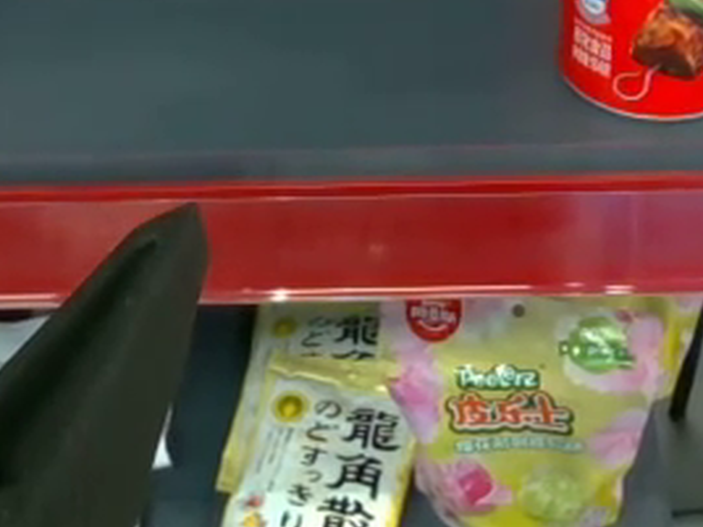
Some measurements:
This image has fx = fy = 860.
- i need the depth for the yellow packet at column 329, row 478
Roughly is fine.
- 0.63 m.
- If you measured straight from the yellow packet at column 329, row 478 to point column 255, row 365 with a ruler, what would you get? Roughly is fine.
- 0.12 m.
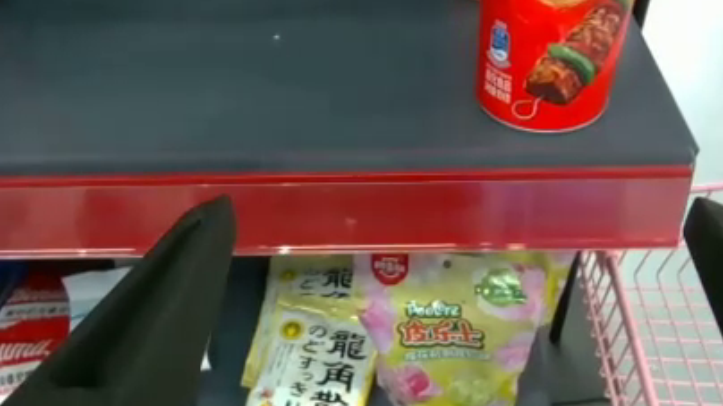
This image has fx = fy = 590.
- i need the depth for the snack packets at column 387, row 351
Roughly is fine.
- 0.56 m.
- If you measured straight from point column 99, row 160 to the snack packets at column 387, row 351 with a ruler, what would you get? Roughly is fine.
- 0.35 m.
